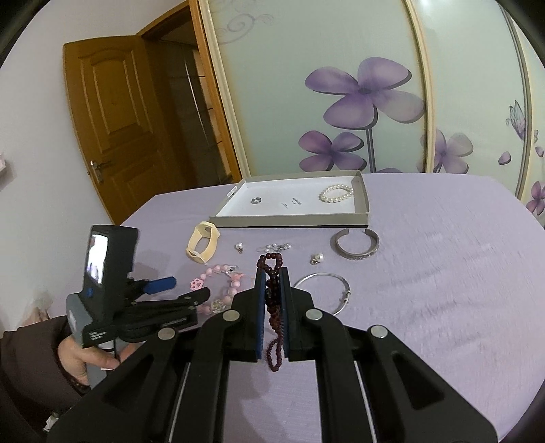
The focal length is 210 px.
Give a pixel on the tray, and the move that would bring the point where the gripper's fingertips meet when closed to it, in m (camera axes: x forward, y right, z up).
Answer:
(362, 218), offset (0.180, 0.140, 0.042)

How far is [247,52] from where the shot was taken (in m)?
0.623

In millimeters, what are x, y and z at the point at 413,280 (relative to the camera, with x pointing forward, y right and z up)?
(212, 177, -74)

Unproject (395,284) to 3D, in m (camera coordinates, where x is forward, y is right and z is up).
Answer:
(0.217, 0.151, -0.077)

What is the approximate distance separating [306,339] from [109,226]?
0.596ft

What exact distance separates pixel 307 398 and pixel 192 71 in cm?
297.5

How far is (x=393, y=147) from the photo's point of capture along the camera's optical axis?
70.8cm

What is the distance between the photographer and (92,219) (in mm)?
1025

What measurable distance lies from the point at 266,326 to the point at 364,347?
167 millimetres

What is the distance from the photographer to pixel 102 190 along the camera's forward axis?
3.475 feet

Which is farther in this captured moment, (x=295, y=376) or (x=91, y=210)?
(x=91, y=210)

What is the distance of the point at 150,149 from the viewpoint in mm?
1445

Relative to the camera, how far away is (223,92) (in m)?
0.727

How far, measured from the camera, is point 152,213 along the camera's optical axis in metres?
0.568

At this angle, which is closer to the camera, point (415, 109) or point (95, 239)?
point (95, 239)

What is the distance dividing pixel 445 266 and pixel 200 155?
7.985 ft

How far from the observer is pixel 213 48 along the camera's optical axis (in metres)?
0.614

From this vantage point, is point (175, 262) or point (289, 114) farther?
point (289, 114)
